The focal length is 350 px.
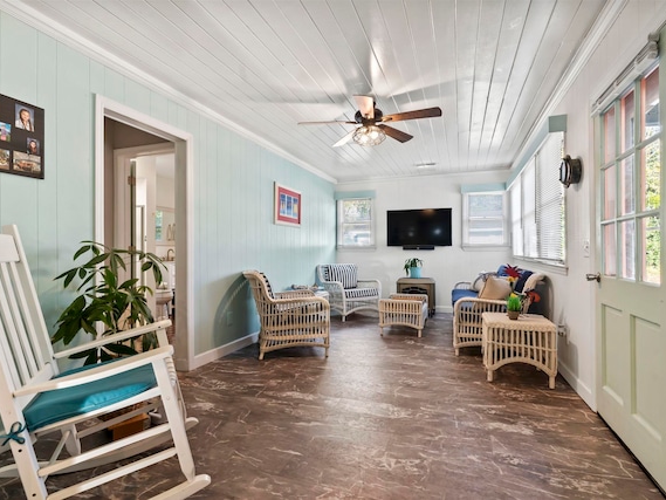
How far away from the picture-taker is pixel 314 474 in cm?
162

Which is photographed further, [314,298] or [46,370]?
[314,298]

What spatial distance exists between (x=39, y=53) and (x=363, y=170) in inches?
172

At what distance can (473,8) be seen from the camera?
1895 mm

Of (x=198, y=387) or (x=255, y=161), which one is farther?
(x=255, y=161)

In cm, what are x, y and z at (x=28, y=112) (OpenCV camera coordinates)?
(-172, -77, 197)

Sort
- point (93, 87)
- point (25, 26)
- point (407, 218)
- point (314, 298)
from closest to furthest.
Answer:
point (25, 26)
point (93, 87)
point (314, 298)
point (407, 218)

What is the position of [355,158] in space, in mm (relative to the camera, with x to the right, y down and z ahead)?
(324, -1330, 5036)

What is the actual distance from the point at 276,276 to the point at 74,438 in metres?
2.96

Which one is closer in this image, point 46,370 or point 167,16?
point 46,370

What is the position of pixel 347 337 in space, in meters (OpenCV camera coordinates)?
(0.17, 1.08, 4.27)

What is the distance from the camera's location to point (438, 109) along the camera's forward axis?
262cm

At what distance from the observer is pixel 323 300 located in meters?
3.54

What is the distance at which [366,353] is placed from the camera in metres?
3.62

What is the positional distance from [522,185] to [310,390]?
3.86 m

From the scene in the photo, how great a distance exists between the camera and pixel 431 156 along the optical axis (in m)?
4.95

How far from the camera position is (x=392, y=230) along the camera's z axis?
20.6 ft

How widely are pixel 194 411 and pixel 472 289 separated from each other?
152 inches

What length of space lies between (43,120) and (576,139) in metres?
3.51

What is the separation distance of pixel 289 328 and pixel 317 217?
108 inches

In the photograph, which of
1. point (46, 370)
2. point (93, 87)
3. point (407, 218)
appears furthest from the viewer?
point (407, 218)

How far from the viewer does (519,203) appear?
486 cm

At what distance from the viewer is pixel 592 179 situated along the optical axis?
7.12ft
